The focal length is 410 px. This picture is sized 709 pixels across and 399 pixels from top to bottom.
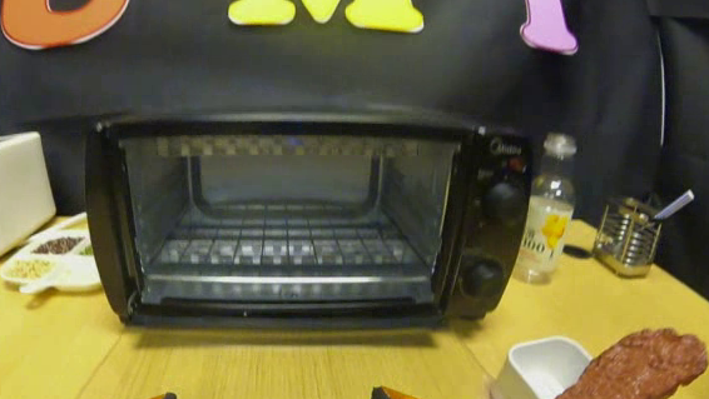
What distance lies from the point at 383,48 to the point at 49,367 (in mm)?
700

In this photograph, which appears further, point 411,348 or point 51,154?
point 51,154

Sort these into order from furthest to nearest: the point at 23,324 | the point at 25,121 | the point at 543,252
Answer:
the point at 25,121
the point at 543,252
the point at 23,324

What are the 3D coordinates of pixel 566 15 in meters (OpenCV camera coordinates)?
(0.478, -0.449, 0.688)

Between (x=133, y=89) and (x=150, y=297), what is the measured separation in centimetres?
45.5

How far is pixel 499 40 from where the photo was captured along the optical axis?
2.262 ft

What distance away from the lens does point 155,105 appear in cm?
58.7

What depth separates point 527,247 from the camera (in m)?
0.430

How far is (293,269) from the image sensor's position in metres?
0.347

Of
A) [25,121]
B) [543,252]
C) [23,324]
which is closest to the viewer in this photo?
[23,324]

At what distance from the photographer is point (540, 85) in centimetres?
72.5

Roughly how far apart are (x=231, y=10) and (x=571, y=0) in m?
0.711

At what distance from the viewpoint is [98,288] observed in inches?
13.89

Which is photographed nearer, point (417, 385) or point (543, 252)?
point (417, 385)

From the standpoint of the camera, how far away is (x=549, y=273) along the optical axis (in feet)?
1.413

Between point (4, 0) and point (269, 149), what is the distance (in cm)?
72.9

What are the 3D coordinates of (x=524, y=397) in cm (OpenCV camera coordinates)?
(11.6, 13.7, 21.1)

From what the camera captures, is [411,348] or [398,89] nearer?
[411,348]

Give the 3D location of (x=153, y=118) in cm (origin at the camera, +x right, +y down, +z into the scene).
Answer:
(-13.5, -6.7, 24.5)

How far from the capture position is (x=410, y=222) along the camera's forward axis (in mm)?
408

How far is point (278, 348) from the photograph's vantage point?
0.303 m

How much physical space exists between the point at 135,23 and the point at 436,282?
64.0 cm

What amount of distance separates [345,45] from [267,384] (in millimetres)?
600
